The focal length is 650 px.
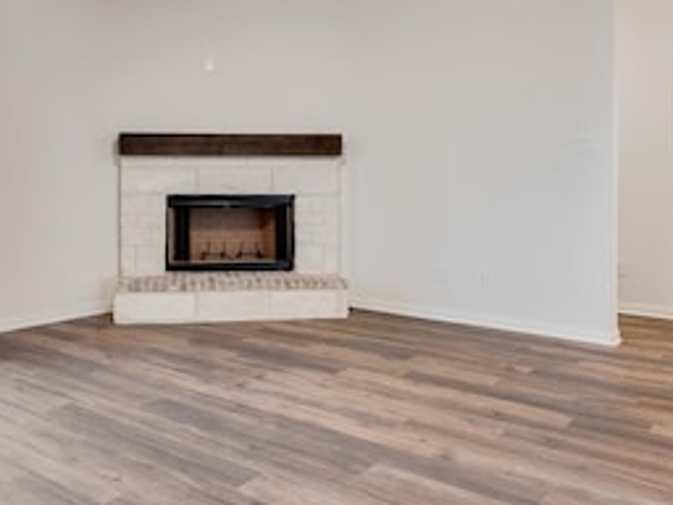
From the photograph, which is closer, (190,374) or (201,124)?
(190,374)

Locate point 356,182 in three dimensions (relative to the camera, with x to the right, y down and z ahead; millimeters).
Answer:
(124, -634, 5730)

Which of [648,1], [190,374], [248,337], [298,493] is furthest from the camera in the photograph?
[648,1]

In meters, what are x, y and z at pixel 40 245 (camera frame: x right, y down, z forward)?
(-2.33, -0.06, 4.83)

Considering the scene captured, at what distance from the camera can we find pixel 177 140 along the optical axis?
522cm

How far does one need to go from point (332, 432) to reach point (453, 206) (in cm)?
276

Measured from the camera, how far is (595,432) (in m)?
3.22

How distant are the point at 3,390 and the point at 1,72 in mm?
2422

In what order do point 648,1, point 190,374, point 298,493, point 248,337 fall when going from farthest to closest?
point 648,1 > point 248,337 > point 190,374 > point 298,493

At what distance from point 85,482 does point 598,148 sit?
12.8ft

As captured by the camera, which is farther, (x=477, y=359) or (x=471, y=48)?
(x=471, y=48)

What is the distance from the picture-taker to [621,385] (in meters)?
3.94

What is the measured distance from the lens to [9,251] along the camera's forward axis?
182 inches

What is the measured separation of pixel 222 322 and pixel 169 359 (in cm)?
104

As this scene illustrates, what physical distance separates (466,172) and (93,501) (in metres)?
3.81

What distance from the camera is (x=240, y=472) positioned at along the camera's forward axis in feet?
8.60

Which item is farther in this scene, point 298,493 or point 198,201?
point 198,201

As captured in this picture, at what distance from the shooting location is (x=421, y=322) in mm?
5368

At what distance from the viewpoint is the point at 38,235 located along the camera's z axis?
189 inches

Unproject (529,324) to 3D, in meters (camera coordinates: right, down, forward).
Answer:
(1.35, 0.48, 5.12)

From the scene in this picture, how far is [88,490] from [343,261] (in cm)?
361

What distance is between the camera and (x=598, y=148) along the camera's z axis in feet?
15.6

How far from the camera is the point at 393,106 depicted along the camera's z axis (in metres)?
5.51
